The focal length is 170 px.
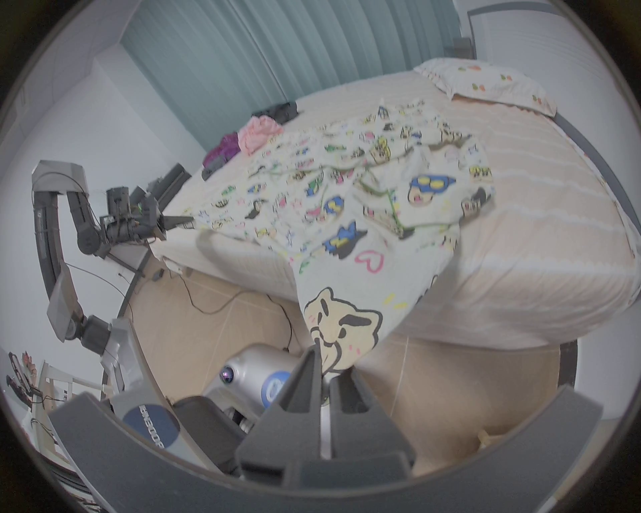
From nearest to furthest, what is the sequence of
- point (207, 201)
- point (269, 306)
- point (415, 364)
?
1. point (415, 364)
2. point (207, 201)
3. point (269, 306)

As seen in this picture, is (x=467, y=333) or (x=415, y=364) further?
(x=415, y=364)

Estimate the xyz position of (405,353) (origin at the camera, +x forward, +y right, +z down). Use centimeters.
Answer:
(45.7, 26.4, 29.6)

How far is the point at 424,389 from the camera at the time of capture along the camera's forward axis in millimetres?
376

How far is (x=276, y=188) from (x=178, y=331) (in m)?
1.166

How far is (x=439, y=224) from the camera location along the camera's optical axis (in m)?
0.148

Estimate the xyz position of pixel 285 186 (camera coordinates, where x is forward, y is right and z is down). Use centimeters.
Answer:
(32.6, -6.8, -13.9)

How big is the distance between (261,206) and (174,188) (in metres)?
2.624

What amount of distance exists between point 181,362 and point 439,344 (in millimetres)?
1259

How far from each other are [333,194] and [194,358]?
3.464ft

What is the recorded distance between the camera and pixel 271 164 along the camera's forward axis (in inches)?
17.05

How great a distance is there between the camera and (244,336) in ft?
2.290

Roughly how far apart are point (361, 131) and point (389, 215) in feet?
0.977

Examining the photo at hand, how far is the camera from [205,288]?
978mm

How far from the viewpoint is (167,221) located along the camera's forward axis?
30.4 cm

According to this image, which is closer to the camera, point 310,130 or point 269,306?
point 310,130

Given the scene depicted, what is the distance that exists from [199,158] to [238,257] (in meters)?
2.829

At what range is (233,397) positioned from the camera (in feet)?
1.026

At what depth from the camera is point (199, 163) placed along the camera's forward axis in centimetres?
210.6

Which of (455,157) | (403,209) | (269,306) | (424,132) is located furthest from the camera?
(269,306)

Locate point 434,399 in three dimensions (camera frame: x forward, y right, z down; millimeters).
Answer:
(348, 328, 410)

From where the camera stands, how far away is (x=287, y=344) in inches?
24.24

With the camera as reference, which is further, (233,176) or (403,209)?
(233,176)
